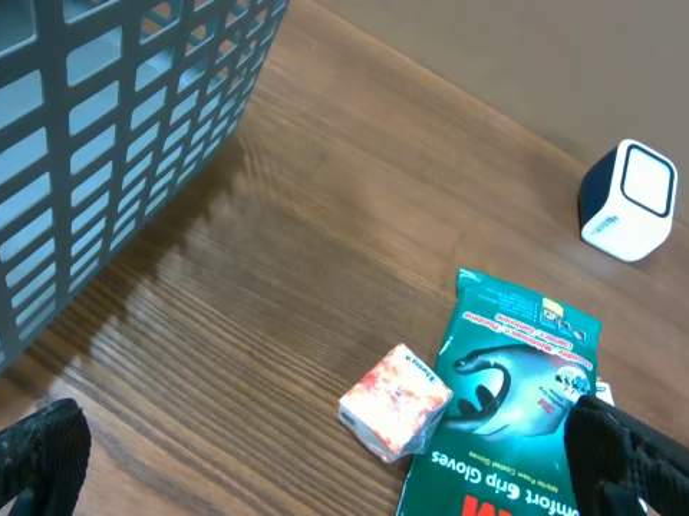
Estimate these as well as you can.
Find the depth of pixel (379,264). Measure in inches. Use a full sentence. The camera sees pixel (379,264) at a depth of 17.1 inches.
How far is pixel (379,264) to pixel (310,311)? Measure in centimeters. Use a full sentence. The real-world distance between pixel (379,264) and pixel (310,311) is approximately 9.0 centimeters.
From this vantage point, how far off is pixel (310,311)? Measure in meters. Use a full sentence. The estimated depth of pixel (310,311) from the camera is 0.379 meters.
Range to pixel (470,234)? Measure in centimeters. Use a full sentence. The estimated depth of pixel (470,234) from the camera is 50.7 centimeters.
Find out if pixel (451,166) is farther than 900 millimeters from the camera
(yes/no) No
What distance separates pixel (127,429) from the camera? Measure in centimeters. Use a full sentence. The distance from the camera to pixel (127,429) is 28.3 centimeters.
